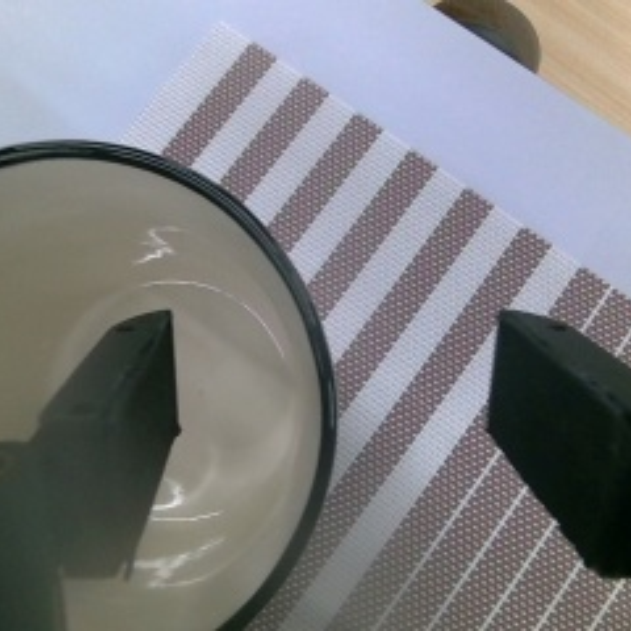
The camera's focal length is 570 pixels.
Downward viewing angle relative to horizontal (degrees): 82
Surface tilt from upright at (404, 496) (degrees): 89
